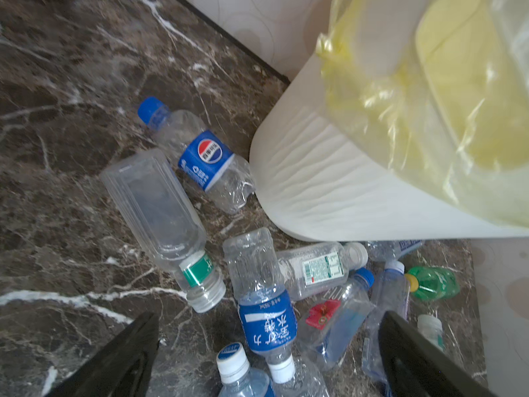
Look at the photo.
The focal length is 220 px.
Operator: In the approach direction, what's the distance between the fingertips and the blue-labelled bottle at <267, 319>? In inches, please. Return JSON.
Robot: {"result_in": 3.9}
